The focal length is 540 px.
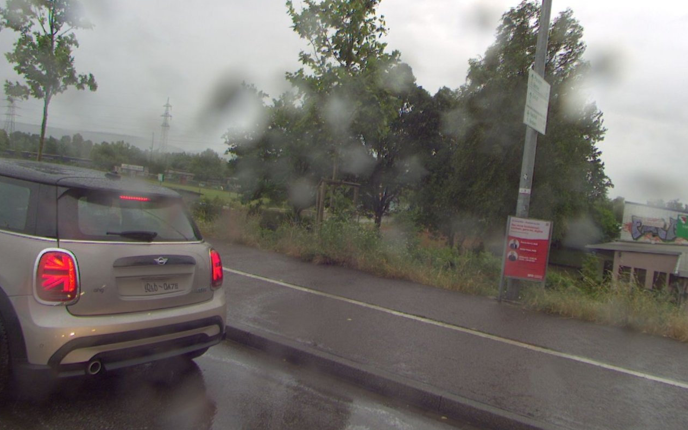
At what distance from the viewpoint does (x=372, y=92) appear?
10.1m

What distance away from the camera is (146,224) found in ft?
13.2

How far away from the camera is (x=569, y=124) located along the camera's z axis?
1288 inches

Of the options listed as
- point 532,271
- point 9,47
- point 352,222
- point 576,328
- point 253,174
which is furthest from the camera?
point 253,174

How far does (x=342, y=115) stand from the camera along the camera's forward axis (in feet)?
36.6

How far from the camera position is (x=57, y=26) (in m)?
17.8

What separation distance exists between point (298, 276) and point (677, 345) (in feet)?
16.8

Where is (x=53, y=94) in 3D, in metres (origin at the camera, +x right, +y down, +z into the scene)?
(-9.42, -3.80, 17.70)

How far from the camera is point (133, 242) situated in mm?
3703

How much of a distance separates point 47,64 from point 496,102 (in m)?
24.1

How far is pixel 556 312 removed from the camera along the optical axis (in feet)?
24.5

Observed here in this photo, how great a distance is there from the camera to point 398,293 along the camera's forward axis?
7.75m

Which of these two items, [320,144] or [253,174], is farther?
[253,174]

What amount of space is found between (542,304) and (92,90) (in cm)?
1530

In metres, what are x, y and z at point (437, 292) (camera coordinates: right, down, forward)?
(1.45, 1.15, 8.23)

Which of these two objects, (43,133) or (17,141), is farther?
(17,141)

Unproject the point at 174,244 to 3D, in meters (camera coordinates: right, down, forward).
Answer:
(-1.21, 0.20, 3.88)

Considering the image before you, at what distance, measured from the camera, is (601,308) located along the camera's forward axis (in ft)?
24.3

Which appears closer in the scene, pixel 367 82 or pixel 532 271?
pixel 532 271

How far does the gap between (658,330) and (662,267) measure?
30.9 metres

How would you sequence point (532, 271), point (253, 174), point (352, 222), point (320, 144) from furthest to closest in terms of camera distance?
point (253, 174)
point (320, 144)
point (352, 222)
point (532, 271)

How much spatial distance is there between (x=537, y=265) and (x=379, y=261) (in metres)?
2.57

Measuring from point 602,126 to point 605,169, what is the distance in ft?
15.6
